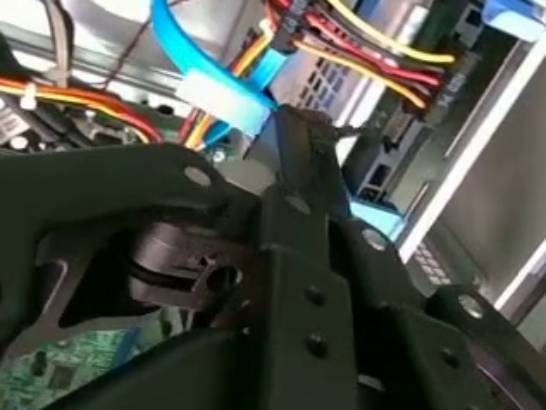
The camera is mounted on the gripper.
closer to camera (the surface at <214, 0> vs the surface at <317, 193>): surface at <317, 193>
the surface at <133, 26> depth from viewpoint (cm): 32.7
Distance (the surface at <33, 2>, the surface at <317, 193>) (cm): 22.8
closer one (the surface at <262, 257>, the surface at <33, 2>): surface at <262, 257>
the surface at <531, 398> or the surface at <128, 42> nearer camera: surface at <531, 398>
d(the surface at <214, 0>, the surface at <531, 398>) (cm): 26.3
